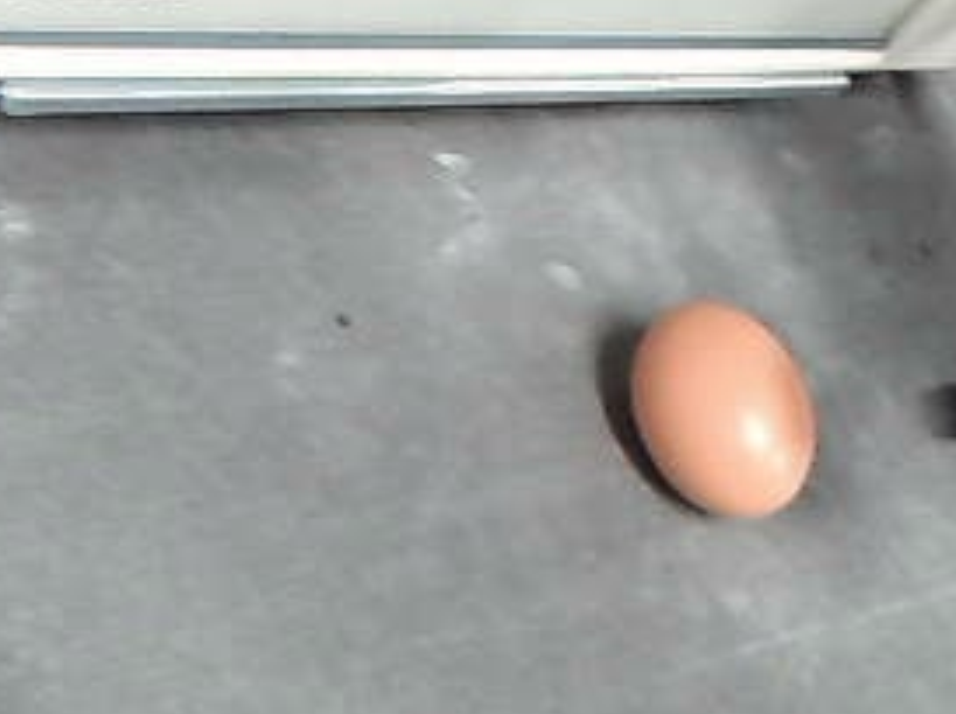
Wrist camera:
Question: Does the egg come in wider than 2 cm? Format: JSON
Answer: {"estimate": true}

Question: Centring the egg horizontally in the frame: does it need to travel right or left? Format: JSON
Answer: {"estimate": "left"}

